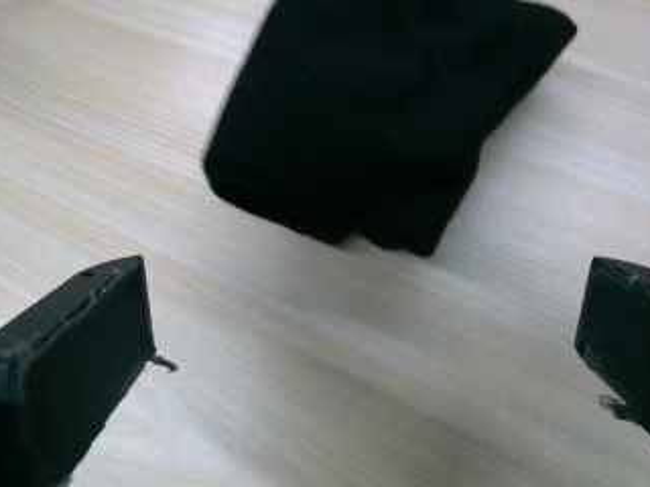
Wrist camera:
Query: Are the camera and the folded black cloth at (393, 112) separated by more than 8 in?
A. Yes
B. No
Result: B
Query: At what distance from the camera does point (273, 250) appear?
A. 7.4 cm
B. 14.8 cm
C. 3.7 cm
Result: B
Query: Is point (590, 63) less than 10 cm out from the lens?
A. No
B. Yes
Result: A
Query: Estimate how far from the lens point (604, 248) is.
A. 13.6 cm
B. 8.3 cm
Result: A
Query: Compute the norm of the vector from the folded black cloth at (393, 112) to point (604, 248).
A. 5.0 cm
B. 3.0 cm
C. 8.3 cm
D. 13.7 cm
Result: C
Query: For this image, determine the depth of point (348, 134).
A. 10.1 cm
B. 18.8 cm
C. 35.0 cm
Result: A
